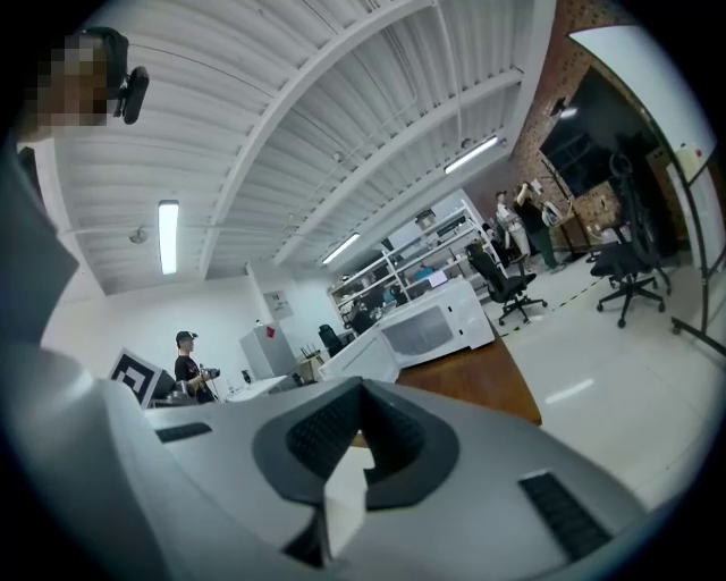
<question>What's the camera depth reading for pixel <226, 305> (metres)? Answer in JSON.</question>
<answer>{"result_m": 2.47}</answer>
<question>How much farther from the camera is pixel <399, 166> than pixel <380, 160> (metres)? Answer in JSON.</question>
<answer>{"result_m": 0.56}</answer>
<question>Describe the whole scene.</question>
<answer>This is a tilted fisheye view of a bright workshop or office with a white ribbed ceiling and strip lights. A grey gripper fills the bottom, with an open white appliance on a wooden surface just beyond it. Shelves, black office chairs, a large dark screen and a few people are further back.</answer>
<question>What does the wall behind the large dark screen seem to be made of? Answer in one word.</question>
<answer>Brick</answer>
<question>Where along the depth axis is the microwave @ <436, 323>, counting from the camera (metres)? Answer in JSON.</question>
<answer>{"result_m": 0.70}</answer>
<question>Which sits further from the lens, pixel <271, 347> or pixel <491, 173>? Answer in JSON.</question>
<answer>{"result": "pixel <491, 173>"}</answer>
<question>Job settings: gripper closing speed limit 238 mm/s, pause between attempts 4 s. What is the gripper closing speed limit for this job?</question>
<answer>The gripper closing speed limit is 238 mm/s.</answer>
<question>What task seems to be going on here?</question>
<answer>A gripper seems to be working at a table with a microwave-like white appliance whose door is open.</answer>
